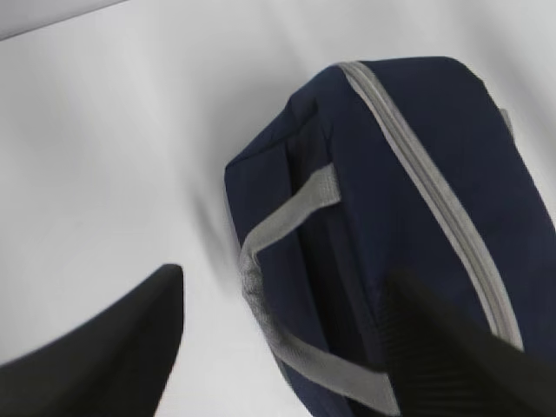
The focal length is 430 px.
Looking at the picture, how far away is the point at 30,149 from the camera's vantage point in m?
0.376

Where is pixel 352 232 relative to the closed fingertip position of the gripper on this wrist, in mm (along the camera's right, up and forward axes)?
(31, 15, 69)

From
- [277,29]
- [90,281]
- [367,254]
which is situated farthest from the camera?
[277,29]

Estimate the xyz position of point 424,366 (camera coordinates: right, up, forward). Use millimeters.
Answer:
(31, -36, 91)

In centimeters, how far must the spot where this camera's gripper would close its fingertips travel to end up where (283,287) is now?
15.4

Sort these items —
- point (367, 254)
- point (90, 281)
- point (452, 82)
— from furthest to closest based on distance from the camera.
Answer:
point (90, 281) → point (452, 82) → point (367, 254)

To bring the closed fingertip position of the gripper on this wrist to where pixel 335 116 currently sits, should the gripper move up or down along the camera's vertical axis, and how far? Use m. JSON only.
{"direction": "up", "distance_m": 0.069}

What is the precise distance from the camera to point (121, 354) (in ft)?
0.246

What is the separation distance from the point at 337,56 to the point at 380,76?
0.253 metres

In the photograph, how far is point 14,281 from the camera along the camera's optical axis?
1.168 ft

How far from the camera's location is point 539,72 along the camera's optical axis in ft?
1.678

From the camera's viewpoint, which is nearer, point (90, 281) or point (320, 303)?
point (320, 303)

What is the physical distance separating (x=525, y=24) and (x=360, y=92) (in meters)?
0.430

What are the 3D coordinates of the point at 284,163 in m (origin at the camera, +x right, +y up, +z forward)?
(0.004, 0.019, 0.272)

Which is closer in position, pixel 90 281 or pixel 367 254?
pixel 367 254

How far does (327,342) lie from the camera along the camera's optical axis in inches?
9.41

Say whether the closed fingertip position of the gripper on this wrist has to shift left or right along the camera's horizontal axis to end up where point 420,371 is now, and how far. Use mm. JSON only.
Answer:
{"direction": "right", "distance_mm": 28}

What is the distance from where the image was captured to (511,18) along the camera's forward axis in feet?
1.693

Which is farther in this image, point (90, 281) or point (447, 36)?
point (447, 36)

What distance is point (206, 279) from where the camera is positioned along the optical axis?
0.389 metres

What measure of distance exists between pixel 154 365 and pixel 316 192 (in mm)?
126

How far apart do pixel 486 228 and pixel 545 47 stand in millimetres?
439

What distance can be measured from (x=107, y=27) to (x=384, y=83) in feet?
1.014

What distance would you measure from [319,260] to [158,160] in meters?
0.220

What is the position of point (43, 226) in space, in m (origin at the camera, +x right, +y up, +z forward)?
(-0.200, -0.028, 0.368)

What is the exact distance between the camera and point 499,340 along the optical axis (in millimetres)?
82

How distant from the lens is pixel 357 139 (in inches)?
7.89
